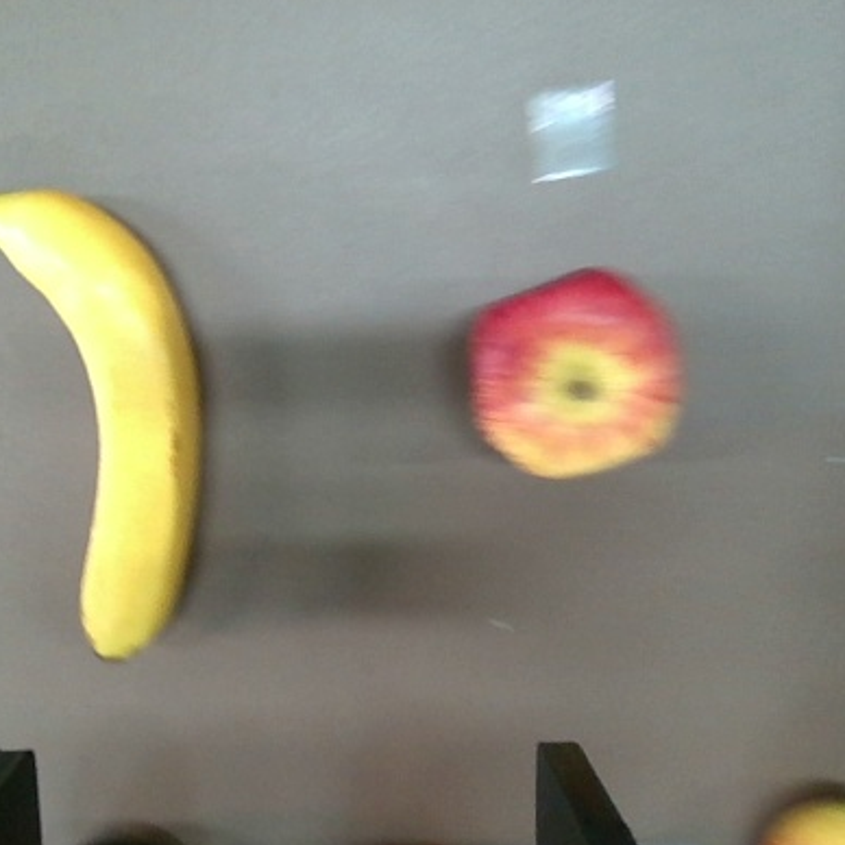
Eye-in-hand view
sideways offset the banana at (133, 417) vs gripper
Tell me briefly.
Just about 2.6 inches left.
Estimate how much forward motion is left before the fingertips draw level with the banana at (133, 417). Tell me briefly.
About 5.8 inches, forward only.
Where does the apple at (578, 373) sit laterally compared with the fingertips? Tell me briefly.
About 3.2 inches right.
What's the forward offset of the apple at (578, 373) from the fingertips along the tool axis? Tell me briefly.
4.1 inches along the approach axis.
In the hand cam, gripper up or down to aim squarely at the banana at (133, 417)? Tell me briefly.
Up.
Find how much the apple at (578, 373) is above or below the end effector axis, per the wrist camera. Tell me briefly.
Just 3.0 inches up.
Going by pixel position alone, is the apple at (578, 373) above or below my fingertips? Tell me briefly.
In the picture, the apple at (578, 373) is above the fingertips.
